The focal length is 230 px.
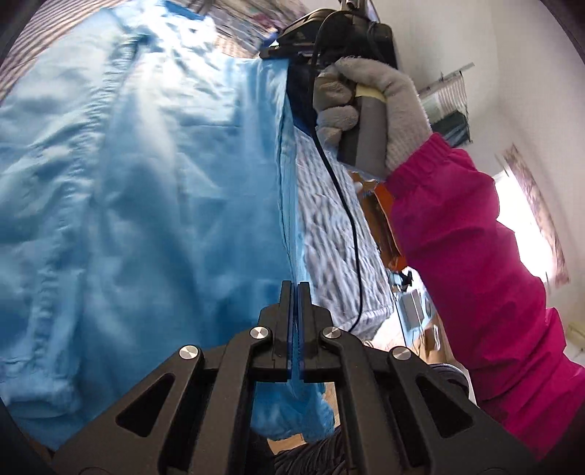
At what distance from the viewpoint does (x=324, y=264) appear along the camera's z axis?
1.057ft

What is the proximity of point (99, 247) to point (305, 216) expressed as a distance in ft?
0.91

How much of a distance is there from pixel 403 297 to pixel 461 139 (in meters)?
1.89

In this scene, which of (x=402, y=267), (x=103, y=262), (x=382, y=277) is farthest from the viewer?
(x=402, y=267)

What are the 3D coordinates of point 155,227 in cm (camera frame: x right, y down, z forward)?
(-8.1, -0.3, 11.6)

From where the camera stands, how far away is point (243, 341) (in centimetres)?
7.0

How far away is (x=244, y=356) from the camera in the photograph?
6.3 cm

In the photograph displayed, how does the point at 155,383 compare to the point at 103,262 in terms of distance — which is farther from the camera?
the point at 103,262

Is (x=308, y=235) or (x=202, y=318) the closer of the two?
(x=202, y=318)

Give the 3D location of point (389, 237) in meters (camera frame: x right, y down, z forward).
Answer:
(0.755, 0.036, 1.651)

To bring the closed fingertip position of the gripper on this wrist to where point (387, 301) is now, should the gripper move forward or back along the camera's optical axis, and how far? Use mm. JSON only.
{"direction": "forward", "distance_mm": 306}

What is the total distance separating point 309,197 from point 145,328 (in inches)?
12.50

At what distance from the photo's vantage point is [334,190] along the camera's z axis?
472 mm

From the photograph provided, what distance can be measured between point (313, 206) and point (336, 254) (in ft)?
0.28

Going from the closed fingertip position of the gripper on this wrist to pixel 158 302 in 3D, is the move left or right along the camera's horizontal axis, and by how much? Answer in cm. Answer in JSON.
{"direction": "left", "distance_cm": 7.4}

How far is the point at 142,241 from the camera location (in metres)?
0.11

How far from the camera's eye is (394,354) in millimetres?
61

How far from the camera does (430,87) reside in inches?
58.33

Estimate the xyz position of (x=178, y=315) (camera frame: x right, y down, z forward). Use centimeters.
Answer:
(-6.4, 4.6, 10.8)

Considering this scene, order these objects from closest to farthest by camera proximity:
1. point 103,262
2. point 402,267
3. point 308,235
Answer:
point 103,262 < point 308,235 < point 402,267

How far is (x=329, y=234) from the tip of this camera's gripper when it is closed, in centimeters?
25.0

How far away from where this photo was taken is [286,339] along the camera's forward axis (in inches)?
2.96

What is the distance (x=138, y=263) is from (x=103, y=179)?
66 mm

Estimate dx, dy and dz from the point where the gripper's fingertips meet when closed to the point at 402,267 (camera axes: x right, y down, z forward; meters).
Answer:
(0.849, 0.232, 1.467)

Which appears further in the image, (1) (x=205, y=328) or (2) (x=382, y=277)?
(2) (x=382, y=277)

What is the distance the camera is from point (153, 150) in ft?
0.42

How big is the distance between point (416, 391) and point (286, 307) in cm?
6.3
